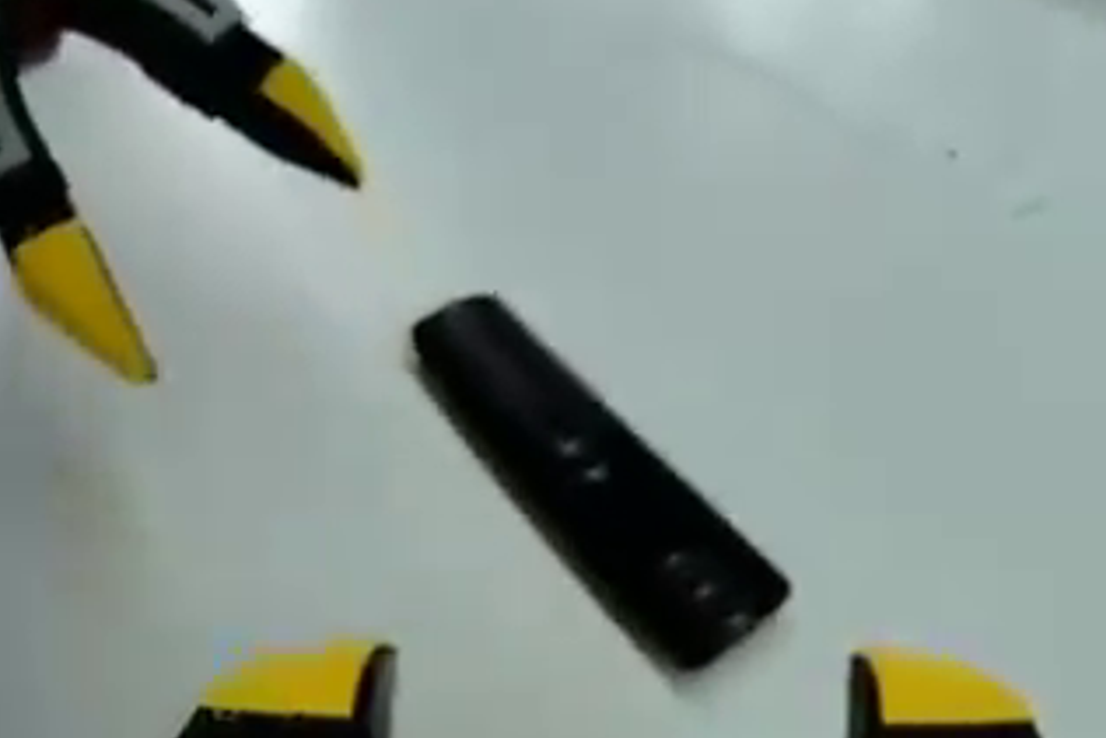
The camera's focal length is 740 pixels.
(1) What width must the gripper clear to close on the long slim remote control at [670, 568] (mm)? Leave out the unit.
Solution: 38
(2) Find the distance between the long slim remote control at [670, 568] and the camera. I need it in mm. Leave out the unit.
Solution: 185
